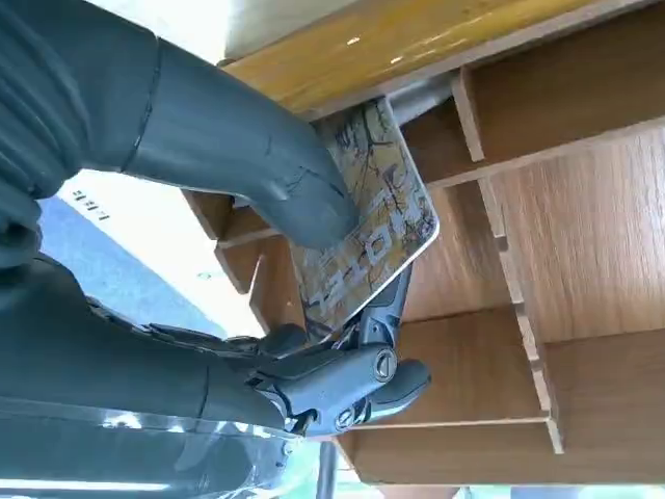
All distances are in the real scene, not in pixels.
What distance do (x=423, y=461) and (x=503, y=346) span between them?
0.072 metres

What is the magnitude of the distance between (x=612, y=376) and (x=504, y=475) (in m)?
0.072

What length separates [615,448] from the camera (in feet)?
0.642

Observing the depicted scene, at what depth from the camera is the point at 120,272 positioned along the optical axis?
1.870 meters

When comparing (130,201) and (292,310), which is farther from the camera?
(130,201)

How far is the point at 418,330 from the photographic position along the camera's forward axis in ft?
0.798

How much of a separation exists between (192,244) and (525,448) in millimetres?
206

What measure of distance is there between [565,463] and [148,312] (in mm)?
2146

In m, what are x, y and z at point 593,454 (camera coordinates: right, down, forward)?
(0.119, 0.094, 0.198)

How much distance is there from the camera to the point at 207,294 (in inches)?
14.19

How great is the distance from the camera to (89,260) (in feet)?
5.985

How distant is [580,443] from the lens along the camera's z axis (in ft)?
0.664

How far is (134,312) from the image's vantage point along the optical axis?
2.128 meters

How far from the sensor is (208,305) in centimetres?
37.7

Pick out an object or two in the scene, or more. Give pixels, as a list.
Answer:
- patterned yellow-brown card (370, 222)

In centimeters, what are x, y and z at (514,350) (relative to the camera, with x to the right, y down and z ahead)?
(8.8, 4.9, 21.2)
